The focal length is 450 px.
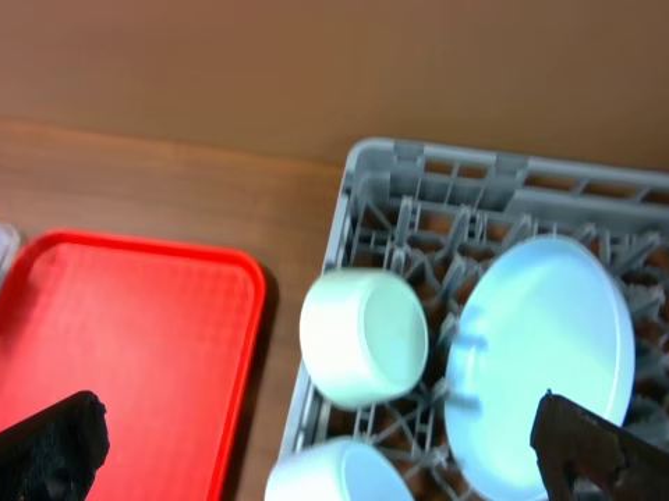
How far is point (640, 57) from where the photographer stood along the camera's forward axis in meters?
0.34

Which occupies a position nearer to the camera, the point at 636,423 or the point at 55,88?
the point at 636,423

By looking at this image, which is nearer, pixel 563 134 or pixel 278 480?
pixel 278 480

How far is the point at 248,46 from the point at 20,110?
392 mm

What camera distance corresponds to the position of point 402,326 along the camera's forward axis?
1.197 ft

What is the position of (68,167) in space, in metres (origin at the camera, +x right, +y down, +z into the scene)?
(-0.346, -0.108, 0.574)

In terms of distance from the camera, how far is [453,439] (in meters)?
0.36

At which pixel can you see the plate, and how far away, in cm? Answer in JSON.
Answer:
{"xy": [547, 347], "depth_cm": 33.1}

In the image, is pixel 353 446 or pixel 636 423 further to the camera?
pixel 636 423

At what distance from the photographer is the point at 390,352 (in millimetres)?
348

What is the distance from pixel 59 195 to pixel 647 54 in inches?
24.54

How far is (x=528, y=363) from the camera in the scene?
13.55 inches

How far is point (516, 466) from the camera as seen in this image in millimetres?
319

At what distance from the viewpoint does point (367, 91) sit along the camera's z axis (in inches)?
16.94

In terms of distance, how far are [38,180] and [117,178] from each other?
0.11 metres

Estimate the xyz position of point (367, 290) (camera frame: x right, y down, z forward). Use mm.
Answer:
(24, 30, 345)

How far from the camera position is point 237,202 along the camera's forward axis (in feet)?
1.76

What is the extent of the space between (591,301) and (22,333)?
537mm
